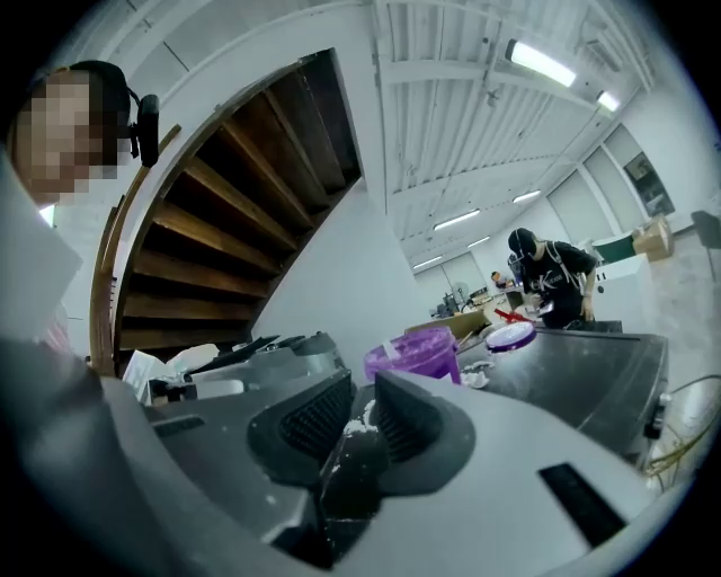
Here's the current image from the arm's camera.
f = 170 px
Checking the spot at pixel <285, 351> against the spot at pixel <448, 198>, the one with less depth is the spot at pixel <285, 351>.
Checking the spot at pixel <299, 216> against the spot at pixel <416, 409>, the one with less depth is the spot at pixel <416, 409>.
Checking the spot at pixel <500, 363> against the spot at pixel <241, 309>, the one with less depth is the spot at pixel <500, 363>.
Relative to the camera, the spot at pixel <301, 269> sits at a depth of one hundred fifty-eight centimetres.
